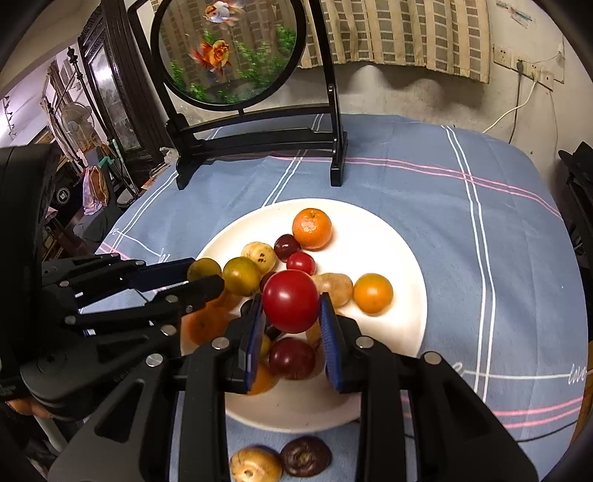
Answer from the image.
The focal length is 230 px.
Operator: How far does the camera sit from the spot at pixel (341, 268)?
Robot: 24.1 centimeters.
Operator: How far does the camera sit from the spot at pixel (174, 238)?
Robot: 33.9 centimeters.
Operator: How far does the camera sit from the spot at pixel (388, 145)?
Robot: 36.7 centimeters.
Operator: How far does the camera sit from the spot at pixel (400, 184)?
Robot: 30.1 centimeters.
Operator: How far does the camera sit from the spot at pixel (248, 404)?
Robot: 16.2 centimeters.
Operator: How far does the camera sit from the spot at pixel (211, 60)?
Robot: 27.9 centimeters.
